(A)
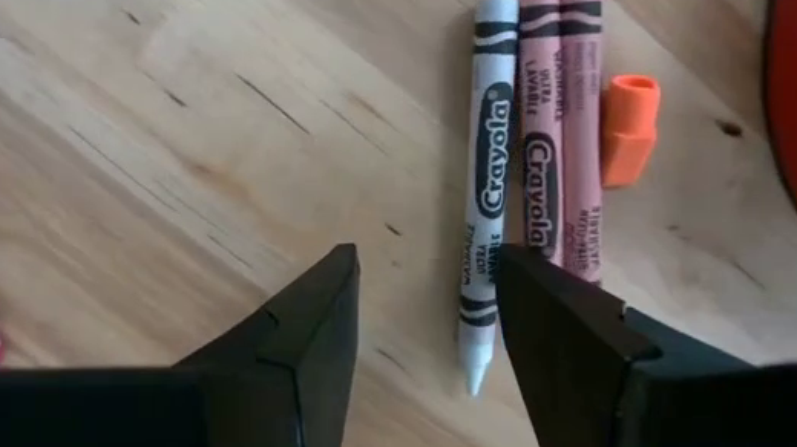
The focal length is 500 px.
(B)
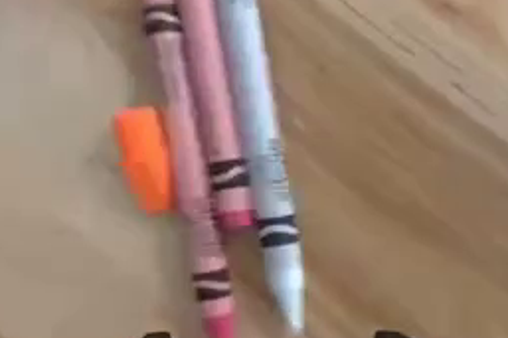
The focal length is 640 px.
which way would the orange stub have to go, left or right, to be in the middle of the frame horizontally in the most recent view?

right

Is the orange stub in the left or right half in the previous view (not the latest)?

right

